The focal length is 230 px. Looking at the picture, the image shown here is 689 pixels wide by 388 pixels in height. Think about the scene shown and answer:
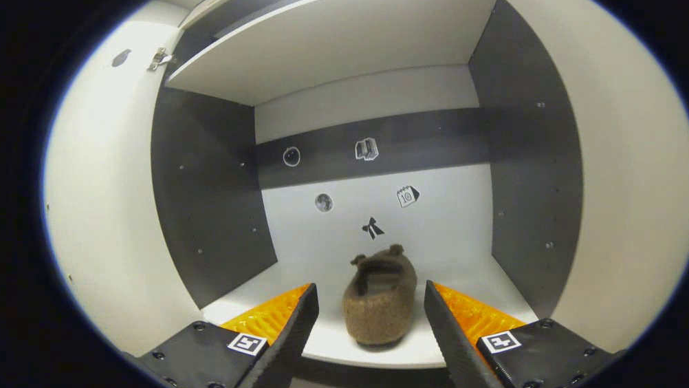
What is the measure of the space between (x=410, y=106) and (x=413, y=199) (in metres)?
0.203

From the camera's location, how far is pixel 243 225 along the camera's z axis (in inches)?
16.88

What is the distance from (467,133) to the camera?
0.346 meters

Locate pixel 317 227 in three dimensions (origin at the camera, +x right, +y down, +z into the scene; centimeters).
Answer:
(-5.8, 8.0, 45.8)

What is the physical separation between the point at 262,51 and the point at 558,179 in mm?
420

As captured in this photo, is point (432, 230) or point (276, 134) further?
point (276, 134)

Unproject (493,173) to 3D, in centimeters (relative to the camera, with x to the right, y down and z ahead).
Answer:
(26.9, -4.4, 33.2)

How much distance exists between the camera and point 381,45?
27.5cm

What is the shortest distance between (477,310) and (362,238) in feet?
1.132

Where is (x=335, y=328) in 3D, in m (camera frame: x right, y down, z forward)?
(-0.017, 0.194, 0.232)

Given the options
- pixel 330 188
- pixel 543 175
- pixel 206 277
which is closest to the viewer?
pixel 543 175

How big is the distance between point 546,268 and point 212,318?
18.54 inches

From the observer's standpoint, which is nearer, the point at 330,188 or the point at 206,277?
the point at 206,277

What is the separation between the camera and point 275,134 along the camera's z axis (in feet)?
1.529

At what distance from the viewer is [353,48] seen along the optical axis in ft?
0.936

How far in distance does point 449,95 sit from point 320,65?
25.0cm

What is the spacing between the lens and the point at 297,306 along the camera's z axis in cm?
11.2

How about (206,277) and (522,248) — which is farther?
(206,277)

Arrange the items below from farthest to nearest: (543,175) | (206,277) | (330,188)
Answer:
(330,188), (206,277), (543,175)

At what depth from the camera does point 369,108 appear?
39.7 cm

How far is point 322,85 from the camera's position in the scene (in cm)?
42.1

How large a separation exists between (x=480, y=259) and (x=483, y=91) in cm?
36.0

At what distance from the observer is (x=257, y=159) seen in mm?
486
